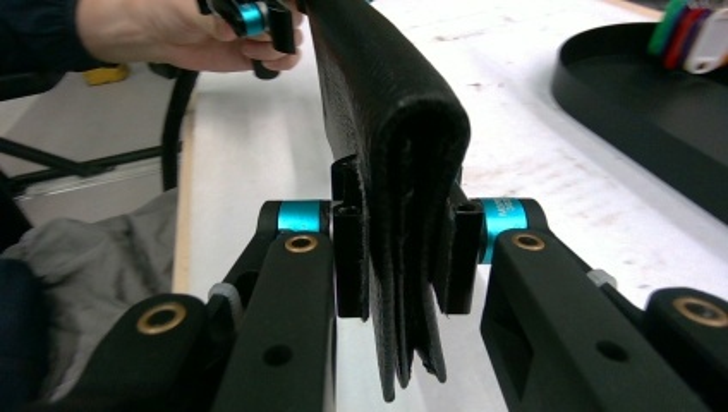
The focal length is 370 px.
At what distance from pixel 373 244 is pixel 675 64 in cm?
36.3

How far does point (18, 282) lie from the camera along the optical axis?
30.1 centimetres

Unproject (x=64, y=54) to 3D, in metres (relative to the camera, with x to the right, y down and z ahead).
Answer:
(-0.276, -0.140, 0.342)

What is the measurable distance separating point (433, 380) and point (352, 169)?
0.113 m

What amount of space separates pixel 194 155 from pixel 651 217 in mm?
325

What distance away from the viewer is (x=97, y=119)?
1794 millimetres

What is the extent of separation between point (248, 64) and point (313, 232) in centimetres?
29.8

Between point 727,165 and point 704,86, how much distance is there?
0.513 ft

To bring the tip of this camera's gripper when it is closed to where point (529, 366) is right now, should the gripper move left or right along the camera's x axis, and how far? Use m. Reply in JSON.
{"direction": "right", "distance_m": 0.022}

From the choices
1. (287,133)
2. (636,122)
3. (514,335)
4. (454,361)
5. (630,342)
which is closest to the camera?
(630,342)

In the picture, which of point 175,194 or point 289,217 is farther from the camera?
point 175,194

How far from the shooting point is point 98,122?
69.43 inches

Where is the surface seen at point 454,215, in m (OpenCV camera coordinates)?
(0.020, 0.002, 0.082)

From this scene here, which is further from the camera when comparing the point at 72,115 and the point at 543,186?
the point at 72,115

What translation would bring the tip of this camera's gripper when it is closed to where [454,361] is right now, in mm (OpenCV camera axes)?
(32, 64, 55)

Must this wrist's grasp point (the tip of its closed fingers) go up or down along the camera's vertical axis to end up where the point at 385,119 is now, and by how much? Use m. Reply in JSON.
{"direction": "up", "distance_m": 0.023}

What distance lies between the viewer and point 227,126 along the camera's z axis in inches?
13.26

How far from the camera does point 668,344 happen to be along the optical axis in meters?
0.057

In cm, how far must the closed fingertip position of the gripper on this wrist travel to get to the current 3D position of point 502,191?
15.3

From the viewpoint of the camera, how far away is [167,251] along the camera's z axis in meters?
0.355

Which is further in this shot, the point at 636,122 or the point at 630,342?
the point at 636,122

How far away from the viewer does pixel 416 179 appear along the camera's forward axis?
81 millimetres

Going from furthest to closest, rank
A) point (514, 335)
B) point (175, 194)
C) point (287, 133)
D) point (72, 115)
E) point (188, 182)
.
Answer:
point (72, 115) > point (175, 194) > point (287, 133) > point (188, 182) > point (514, 335)

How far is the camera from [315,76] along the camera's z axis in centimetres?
39.1

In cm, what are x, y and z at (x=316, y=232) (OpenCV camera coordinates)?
(-1.0, 0.6, 7.9)

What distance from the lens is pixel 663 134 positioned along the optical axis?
8.82 inches
